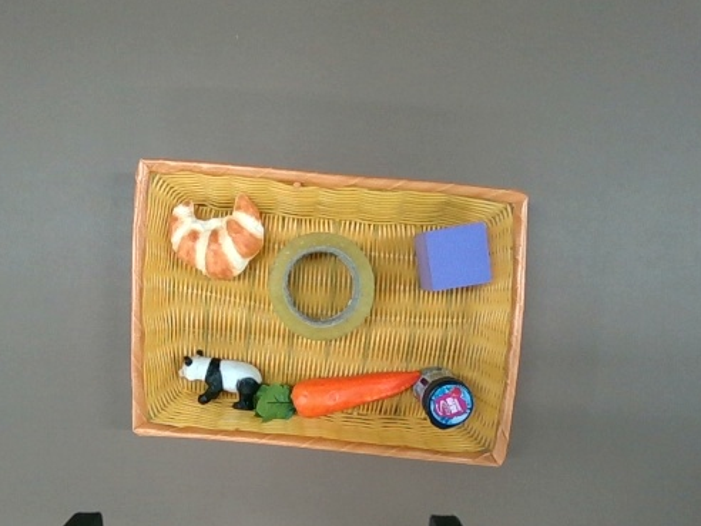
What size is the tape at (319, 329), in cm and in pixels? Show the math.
Physical span ≈ 11.3 cm
Edges: (321, 233), (321, 339)
Span in pixels = 339 − 233 = 106 px
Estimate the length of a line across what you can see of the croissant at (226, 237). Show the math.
Physical span ≈ 9.8 cm
Edges: (171, 245), (263, 232)
Span in pixels = √((263 − 171)² + (245 − 232)²) = 93 px
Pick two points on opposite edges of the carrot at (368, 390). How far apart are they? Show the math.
Physical span ≈ 13.6 cm
Edges: (293, 401), (414, 384)
Span in pixels = √((414 − 293)² + (401 − 384)²) = 122 px
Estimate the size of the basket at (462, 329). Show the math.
Physical span ≈ 39.6 cm
Edges: (132, 295), (520, 328)
Span in pixels = √((520 − 132)² + (328 − 295)²) = 389 px
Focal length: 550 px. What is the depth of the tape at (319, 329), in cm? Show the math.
Depth = focal length × physical span / span in pixels = 550 × 11.3 / 106 = 58.6 cm
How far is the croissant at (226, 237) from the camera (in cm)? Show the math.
Depth = focal length × physical span / span in pixels = 550 × 9.8 / 93 = 58.0 cm
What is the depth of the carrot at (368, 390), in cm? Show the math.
Depth = focal length × physical span / span in pixels = 550 × 13.6 / 122 = 61.3 cm
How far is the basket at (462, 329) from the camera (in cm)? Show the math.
Depth = focal length × physical span / span in pixels = 550 × 39.6 / 389 = 56.0 cm
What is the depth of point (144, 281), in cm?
57.6
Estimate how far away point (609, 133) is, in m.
0.602
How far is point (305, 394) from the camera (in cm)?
60.5
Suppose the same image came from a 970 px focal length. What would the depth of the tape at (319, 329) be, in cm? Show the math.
Depth = focal length × physical span / span in pixels = 970 × 11.3 / 106 = 103.4 cm
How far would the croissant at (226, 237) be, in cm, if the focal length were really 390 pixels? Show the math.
Depth = focal length × physical span / span in pixels = 390 × 9.8 / 93 = 41.1 cm
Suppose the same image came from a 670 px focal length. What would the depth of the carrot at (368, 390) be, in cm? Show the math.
Depth = focal length × physical span / span in pixels = 670 × 13.6 / 122 = 74.7 cm
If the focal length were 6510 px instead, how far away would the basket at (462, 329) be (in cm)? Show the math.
Depth = focal length × physical span / span in pixels = 6510 × 39.6 / 389 = 662.7 cm
